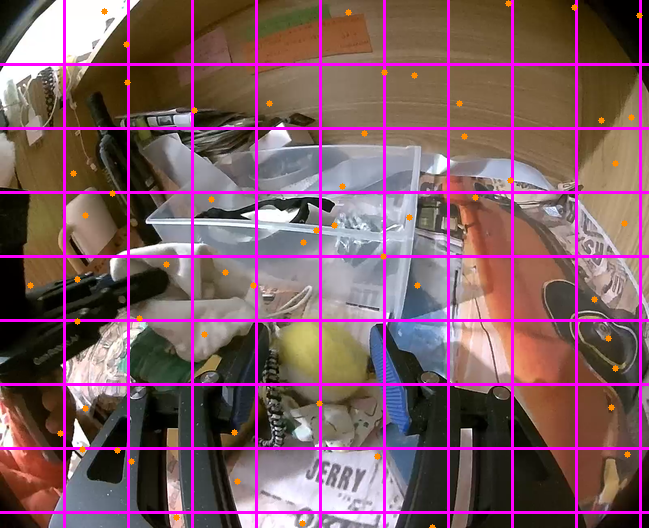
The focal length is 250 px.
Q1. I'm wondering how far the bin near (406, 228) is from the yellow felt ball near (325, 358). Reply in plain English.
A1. roughly 8.2 cm

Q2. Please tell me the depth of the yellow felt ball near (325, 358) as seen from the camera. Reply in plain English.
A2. Roughly 11.0 cm.

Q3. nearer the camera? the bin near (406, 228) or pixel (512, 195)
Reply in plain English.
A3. The bin near (406, 228), by the look of it.

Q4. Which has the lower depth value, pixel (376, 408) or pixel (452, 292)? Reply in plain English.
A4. Pixel (376, 408) is the nearer one.

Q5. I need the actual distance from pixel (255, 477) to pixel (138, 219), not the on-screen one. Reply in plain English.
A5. The distance is about 38.4 cm.

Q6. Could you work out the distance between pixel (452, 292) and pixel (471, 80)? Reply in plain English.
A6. The distance is about 28.1 cm.

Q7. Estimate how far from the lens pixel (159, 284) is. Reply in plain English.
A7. Close to 14.7 cm.

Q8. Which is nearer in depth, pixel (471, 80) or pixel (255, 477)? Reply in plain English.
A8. Pretty sure it's pixel (255, 477).

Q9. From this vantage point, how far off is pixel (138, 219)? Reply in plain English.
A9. Depth: 31.8 cm.

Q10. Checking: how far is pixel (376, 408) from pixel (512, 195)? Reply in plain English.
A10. ~36.2 cm

